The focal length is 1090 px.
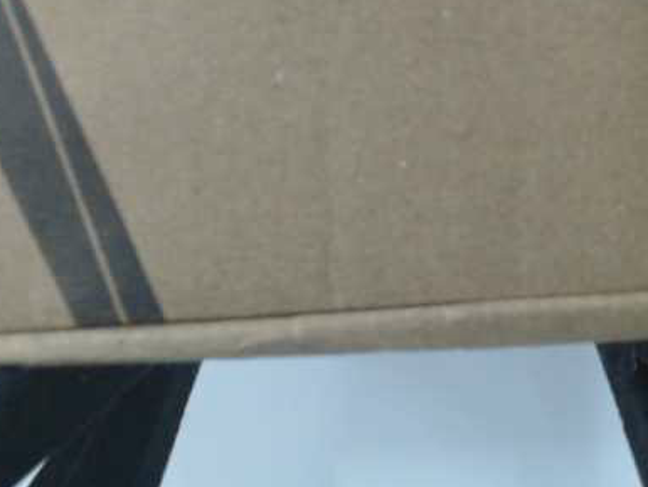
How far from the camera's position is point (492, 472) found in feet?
0.93

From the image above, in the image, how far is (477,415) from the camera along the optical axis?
0.913 ft

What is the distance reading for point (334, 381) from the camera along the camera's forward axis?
272 mm

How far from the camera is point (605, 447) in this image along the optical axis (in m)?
0.28

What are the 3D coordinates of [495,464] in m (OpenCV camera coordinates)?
(0.044, 0.057, 0.282)

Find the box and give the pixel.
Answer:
(456, 44)

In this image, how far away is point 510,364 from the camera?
10.88 inches

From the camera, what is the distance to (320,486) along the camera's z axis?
10.93 inches

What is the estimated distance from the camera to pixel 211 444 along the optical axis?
0.893 ft

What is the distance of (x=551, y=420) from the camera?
281 mm

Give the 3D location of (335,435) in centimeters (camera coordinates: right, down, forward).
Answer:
(0.3, 4.8, 27.5)
